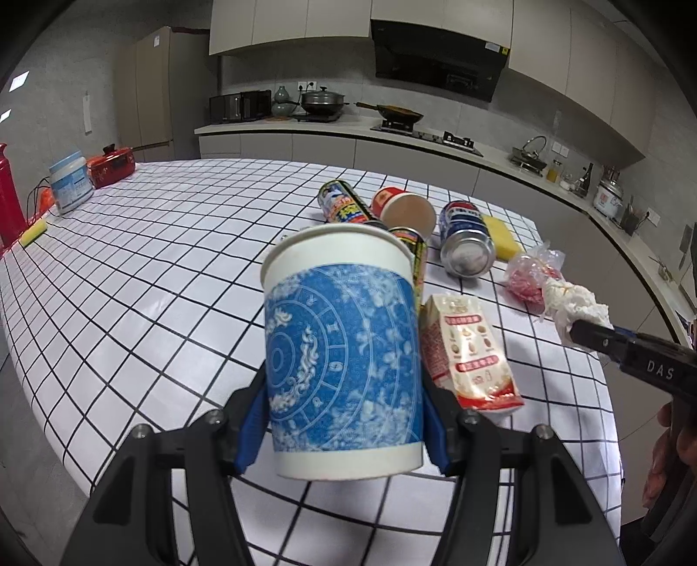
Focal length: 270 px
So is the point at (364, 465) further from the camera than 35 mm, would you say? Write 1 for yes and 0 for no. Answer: 1
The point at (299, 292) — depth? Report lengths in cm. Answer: About 8.9 cm.
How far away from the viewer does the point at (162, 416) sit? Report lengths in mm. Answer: About 148 mm.
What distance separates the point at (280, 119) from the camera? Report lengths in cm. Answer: About 165.7 cm.
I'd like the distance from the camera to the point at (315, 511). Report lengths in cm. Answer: About 11.9 cm.
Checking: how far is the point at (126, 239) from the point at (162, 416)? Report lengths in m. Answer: About 0.318 m.
